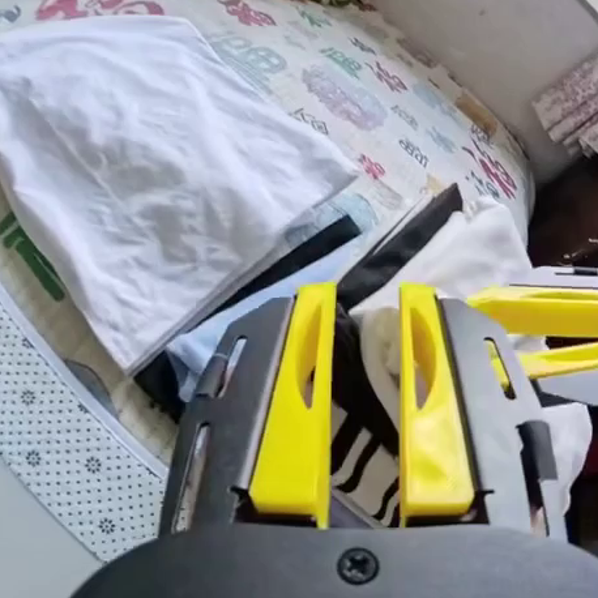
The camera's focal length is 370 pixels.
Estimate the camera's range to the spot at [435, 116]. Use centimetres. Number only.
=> 75.8
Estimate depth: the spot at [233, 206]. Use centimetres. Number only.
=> 30.8
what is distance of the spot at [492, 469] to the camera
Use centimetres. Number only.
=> 6.1
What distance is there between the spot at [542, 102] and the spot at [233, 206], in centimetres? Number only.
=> 115.6
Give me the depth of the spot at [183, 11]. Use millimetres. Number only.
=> 504
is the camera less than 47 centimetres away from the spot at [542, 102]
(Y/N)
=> N
